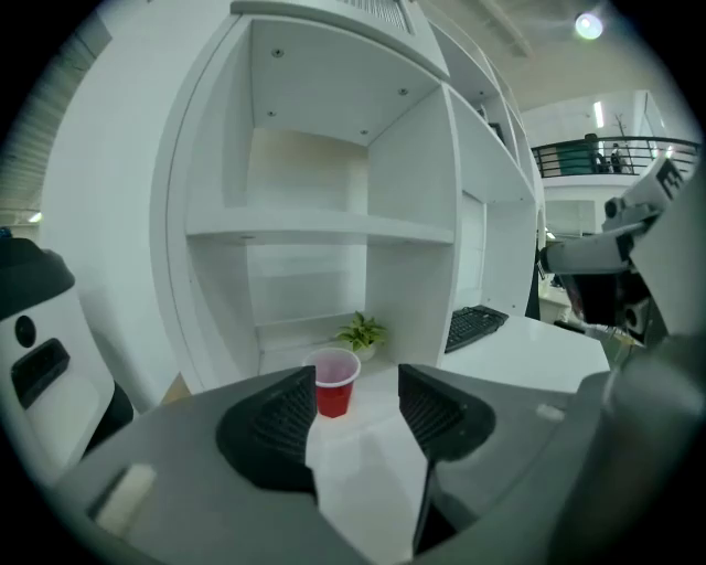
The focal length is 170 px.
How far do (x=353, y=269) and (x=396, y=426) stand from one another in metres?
0.37

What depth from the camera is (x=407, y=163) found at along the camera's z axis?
0.750 ft

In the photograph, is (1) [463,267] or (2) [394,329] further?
(1) [463,267]

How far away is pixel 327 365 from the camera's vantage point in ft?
0.74

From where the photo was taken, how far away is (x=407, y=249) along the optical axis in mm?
256

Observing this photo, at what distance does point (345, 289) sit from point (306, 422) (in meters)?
0.39

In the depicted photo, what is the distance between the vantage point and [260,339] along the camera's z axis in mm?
316

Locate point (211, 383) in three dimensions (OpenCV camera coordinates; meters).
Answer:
(-0.112, 0.078, 0.094)

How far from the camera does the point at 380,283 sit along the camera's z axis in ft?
1.11

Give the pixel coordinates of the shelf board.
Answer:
[321,233]

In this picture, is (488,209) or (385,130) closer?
(385,130)

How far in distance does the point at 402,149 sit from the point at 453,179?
128 mm

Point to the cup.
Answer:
(333,383)

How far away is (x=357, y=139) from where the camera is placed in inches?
11.73

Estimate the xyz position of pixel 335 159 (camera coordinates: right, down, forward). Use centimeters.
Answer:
(-4.9, -32.6, 37.4)

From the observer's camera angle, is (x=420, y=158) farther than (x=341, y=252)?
No

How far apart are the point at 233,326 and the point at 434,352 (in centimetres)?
26.8

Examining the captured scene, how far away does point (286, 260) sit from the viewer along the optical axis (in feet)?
1.27

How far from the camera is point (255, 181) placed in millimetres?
317
